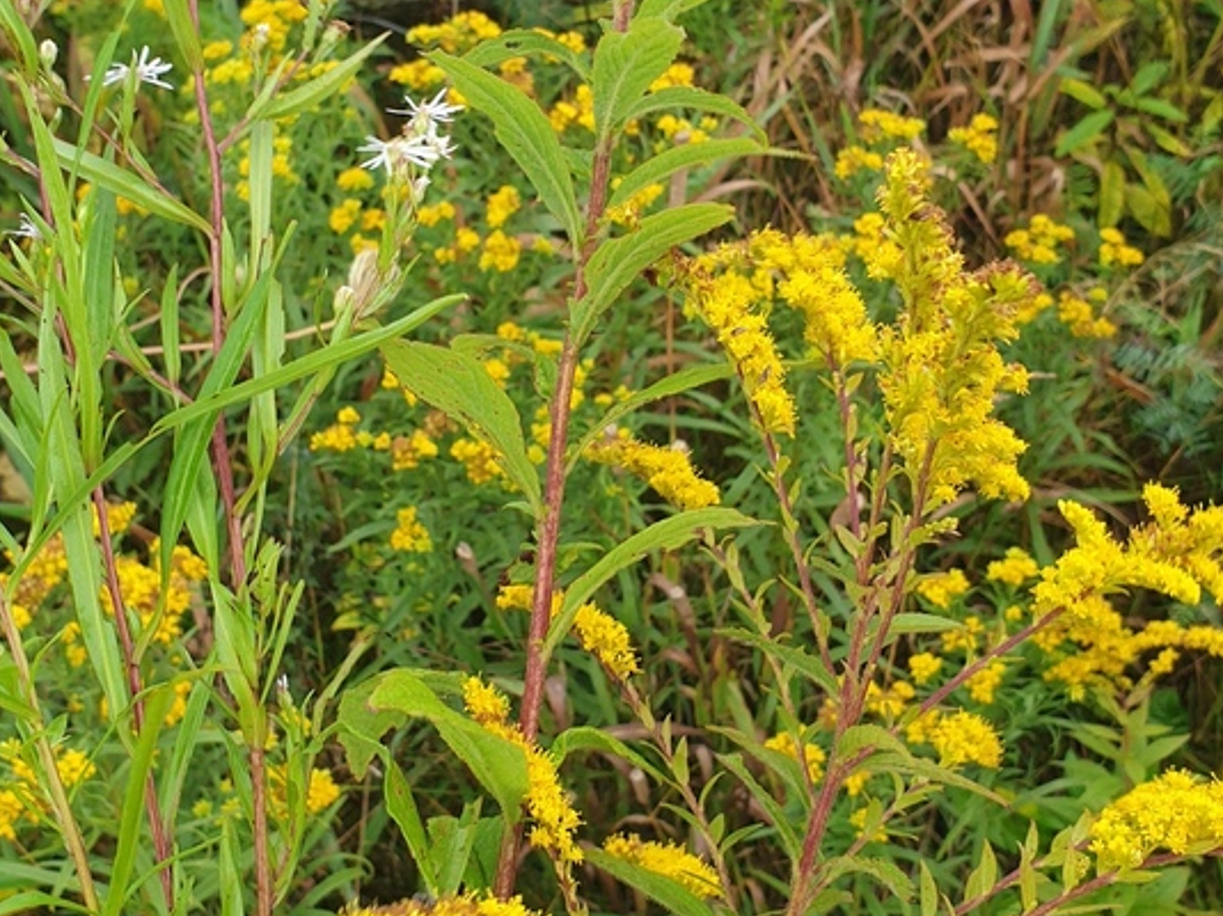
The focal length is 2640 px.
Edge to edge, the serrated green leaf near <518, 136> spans 18 mm.
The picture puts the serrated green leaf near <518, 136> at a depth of 868 mm.
